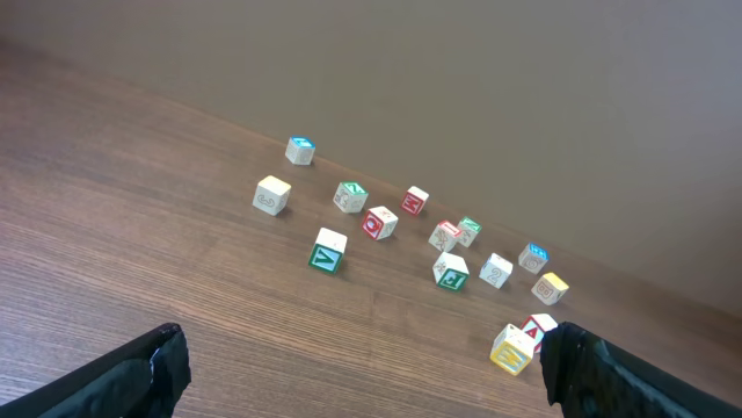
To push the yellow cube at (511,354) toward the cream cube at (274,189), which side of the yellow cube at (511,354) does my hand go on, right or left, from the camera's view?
right
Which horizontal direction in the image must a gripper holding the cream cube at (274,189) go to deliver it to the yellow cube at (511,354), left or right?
right
